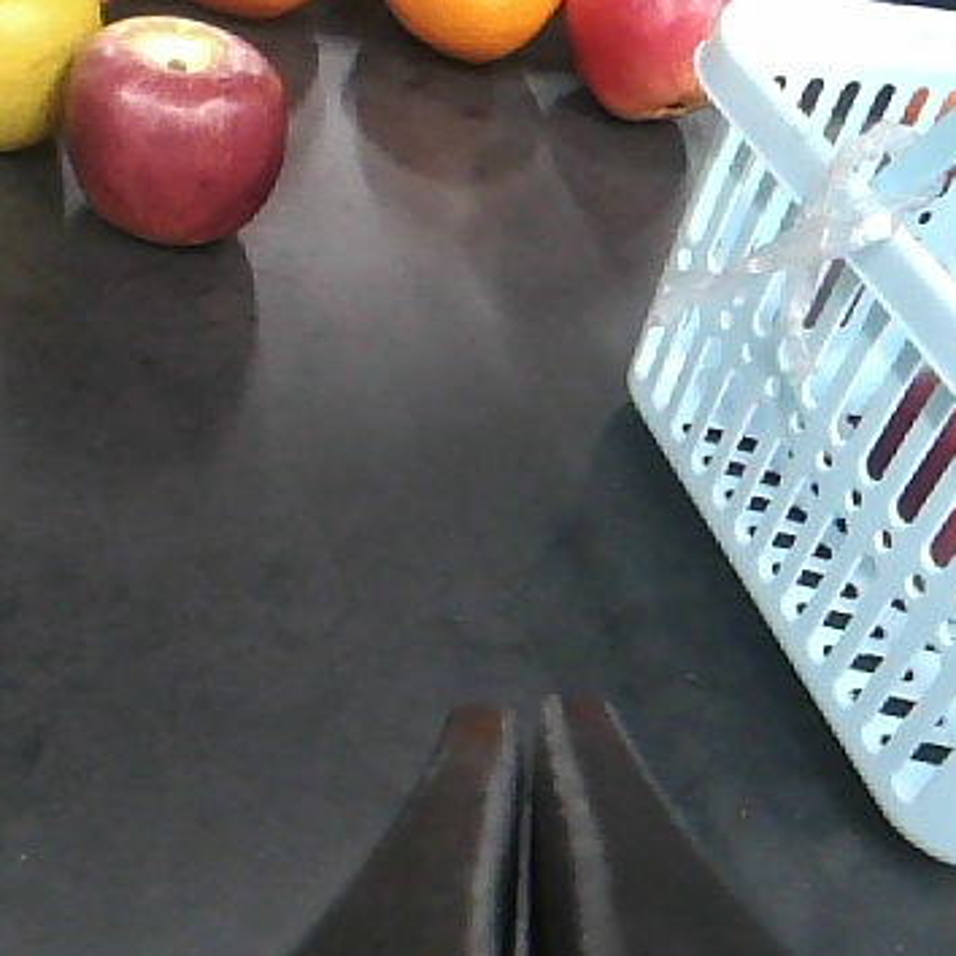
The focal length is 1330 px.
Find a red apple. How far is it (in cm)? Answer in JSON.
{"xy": [174, 103], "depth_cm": 46.5}
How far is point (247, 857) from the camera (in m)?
0.34
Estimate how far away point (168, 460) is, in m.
0.43
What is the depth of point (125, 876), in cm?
32.4
